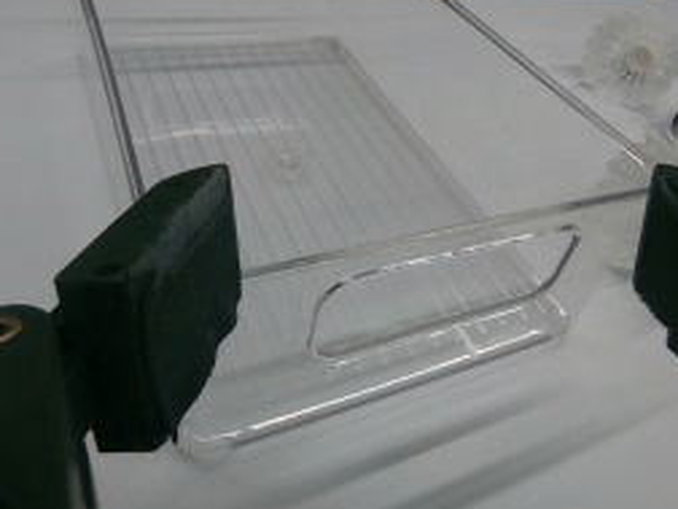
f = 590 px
**Question:** Tell me if the white plastic shuttlecock located at x=633, y=47 would slide into a 9 centimetres opening without touching the sides. Write 1 for yes and 0 for no.
**Answer:** 1

**Question:** What's the camera depth reading for the white plastic shuttlecock located at x=633, y=47, in cm? Reply in plain English.
**Answer:** Relative to the camera, the white plastic shuttlecock located at x=633, y=47 sits at a depth of 40.2 centimetres.

**Question:** Could you work out the distance between the tray located at x=299, y=68 and the white plastic shuttlecock located at x=633, y=47, in cm? Reply in plain English.
**Answer:** A straight line from the tray located at x=299, y=68 to the white plastic shuttlecock located at x=633, y=47 would be 22.9 centimetres long.

